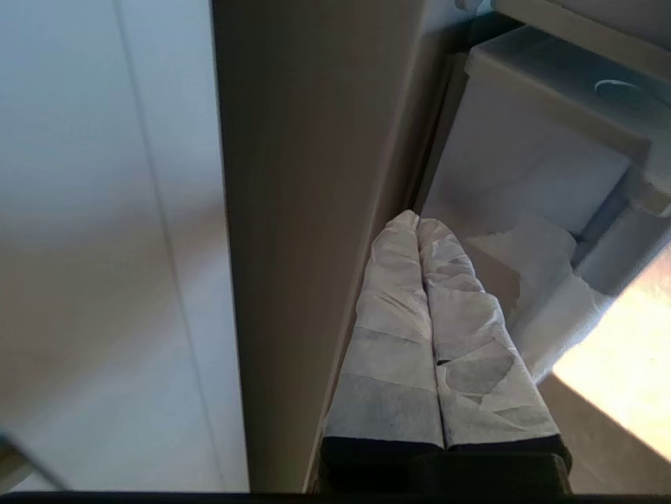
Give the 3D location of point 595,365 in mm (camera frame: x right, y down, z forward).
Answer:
(888, 388, 1469)

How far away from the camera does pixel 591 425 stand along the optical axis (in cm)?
132.0

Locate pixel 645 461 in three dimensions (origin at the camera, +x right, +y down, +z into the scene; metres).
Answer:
(0.913, 0.619, 1.246)

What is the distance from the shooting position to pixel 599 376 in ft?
4.72

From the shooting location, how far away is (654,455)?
1.26 meters

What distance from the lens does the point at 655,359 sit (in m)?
1.50

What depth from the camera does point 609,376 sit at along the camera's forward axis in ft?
4.72

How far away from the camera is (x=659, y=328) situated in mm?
1592

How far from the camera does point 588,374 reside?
1.45 m

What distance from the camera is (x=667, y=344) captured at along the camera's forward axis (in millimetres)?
1543

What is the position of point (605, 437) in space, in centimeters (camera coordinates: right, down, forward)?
(81.6, 56.3, 129.3)

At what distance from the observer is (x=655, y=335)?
1.57m
